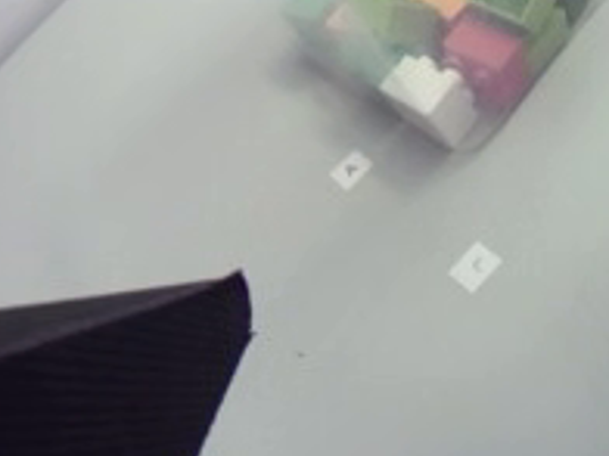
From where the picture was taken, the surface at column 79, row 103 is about 48.5 centimeters away.
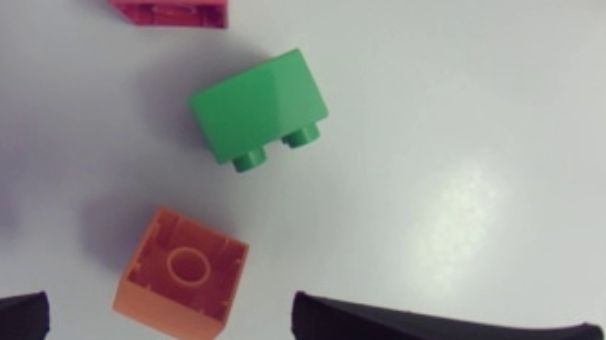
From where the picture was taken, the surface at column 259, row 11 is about 13.0 centimeters away.
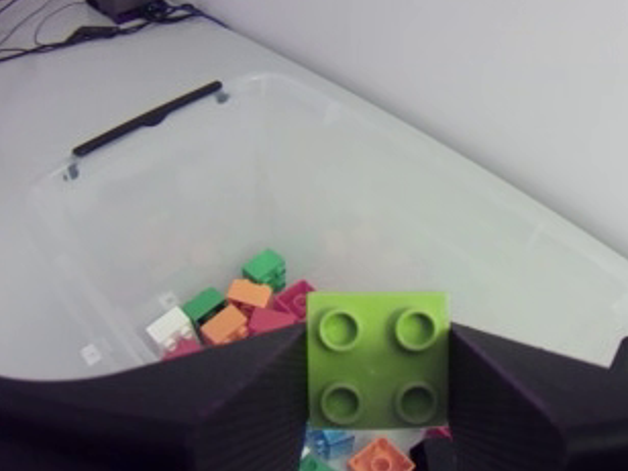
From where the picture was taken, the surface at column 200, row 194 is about 31.6 centimeters away.
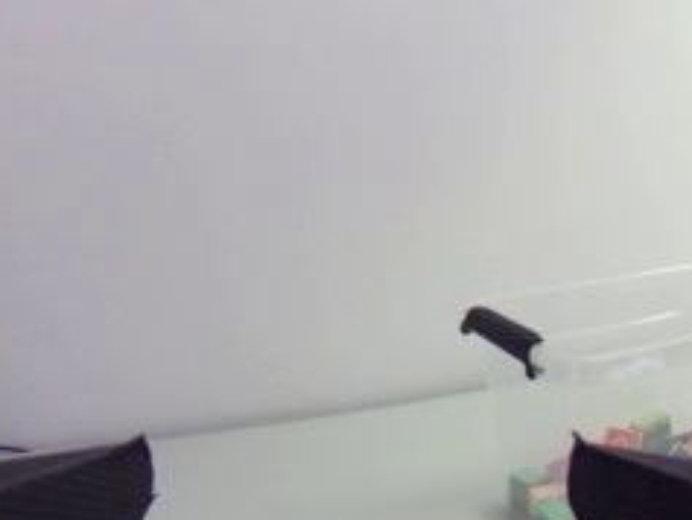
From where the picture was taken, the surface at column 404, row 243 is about 78.8 centimeters away.
